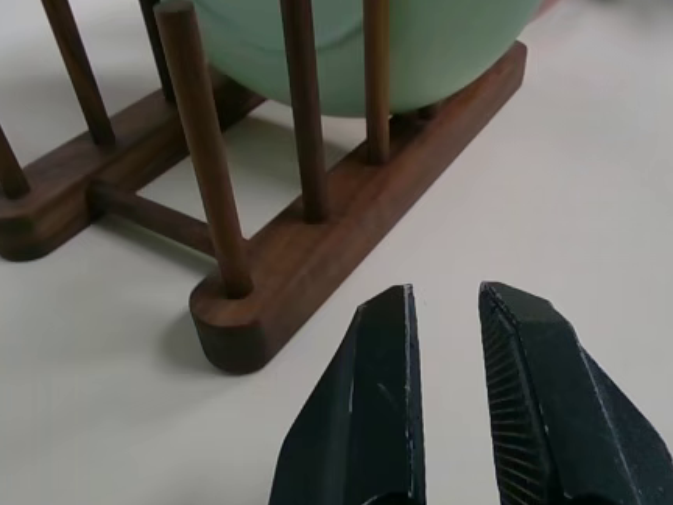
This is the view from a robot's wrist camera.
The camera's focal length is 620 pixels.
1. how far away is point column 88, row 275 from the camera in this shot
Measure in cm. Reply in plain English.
Estimated at 19.8 centimeters.
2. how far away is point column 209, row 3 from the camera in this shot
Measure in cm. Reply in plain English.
Estimated at 20.7 centimeters.
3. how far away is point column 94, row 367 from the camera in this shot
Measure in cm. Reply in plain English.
Estimated at 17.0 centimeters.
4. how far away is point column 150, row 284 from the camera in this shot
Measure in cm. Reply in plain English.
Estimated at 19.4 centimeters.
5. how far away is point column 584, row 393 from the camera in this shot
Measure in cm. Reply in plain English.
Estimated at 6.6 centimeters.
